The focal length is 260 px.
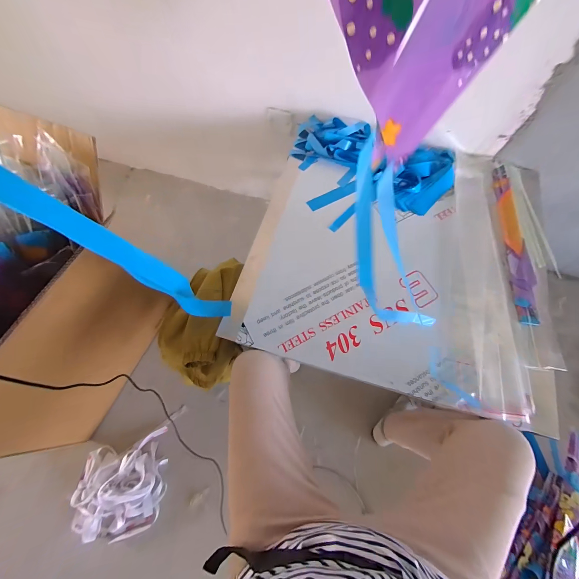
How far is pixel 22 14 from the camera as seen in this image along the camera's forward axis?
103.2 cm

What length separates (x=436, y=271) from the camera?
0.70 m

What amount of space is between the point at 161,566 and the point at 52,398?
61.0cm

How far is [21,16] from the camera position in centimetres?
103.7

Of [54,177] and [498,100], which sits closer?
[54,177]

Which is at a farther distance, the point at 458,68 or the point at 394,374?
the point at 394,374

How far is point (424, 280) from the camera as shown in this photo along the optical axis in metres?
0.69

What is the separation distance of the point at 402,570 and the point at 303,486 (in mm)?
183

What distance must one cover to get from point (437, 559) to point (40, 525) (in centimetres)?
109.5

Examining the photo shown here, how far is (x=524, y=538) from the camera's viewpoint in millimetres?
723

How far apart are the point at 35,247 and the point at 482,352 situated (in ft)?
3.29

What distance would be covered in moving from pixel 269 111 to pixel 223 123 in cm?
67.8

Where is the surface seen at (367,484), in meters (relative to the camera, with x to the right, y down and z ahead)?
(0.261, 0.652, 0.879)

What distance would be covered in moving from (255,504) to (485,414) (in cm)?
50.3

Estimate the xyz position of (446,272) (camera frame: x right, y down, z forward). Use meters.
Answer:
(0.419, -0.046, 0.695)

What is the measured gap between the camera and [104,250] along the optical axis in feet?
1.35

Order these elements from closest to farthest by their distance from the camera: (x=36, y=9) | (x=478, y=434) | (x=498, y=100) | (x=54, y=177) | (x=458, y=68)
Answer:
(x=458, y=68)
(x=54, y=177)
(x=478, y=434)
(x=498, y=100)
(x=36, y=9)

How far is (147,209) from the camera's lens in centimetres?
130.2

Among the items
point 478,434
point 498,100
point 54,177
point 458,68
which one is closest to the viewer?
point 458,68

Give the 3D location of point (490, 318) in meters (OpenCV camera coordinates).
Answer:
(0.494, 0.071, 0.639)

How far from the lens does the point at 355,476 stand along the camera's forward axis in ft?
2.93

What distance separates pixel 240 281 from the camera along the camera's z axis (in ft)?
2.21

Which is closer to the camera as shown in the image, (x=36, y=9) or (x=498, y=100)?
(x=498, y=100)
